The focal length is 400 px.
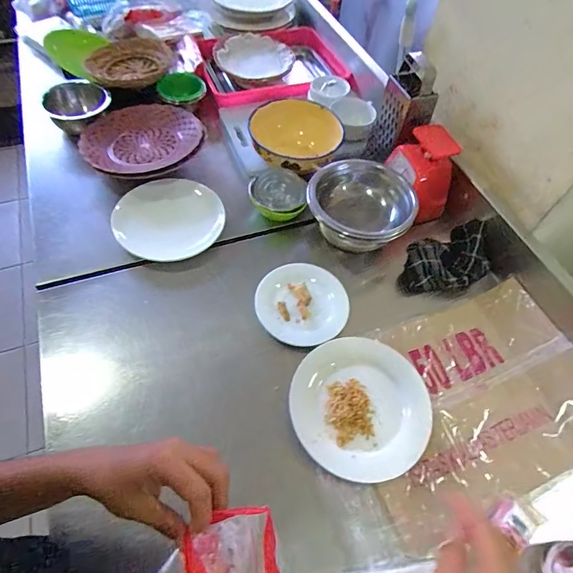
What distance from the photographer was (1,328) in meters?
1.499

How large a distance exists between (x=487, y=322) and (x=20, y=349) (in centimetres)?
156.6

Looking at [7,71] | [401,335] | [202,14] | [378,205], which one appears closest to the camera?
[401,335]

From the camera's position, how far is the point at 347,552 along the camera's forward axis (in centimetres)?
48.1

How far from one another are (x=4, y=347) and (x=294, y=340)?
4.485 ft

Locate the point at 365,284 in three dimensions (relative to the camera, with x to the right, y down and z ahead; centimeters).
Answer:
(16.0, -0.4, 80.7)

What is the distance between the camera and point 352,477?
521 millimetres

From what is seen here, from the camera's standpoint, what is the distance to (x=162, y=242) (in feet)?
2.249

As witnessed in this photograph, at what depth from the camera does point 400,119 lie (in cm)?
76.7

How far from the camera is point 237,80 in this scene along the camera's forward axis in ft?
3.222

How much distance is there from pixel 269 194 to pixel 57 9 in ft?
2.958

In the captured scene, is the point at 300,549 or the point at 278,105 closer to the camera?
the point at 300,549

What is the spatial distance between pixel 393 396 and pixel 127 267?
0.480m

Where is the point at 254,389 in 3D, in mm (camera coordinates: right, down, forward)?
(-48, 153, 589)

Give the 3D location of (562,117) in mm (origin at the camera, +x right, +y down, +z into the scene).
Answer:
(399, -244, 572)

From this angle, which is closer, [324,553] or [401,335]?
[324,553]

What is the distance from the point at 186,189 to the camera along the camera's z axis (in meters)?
0.736

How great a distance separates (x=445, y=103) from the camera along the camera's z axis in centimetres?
78.7

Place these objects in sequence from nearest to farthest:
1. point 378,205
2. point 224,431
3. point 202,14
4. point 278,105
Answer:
point 224,431, point 378,205, point 278,105, point 202,14

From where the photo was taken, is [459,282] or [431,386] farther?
[459,282]

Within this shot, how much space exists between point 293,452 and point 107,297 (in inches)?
15.24

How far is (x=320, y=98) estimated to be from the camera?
94.4 centimetres

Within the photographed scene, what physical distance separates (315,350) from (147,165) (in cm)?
47.7
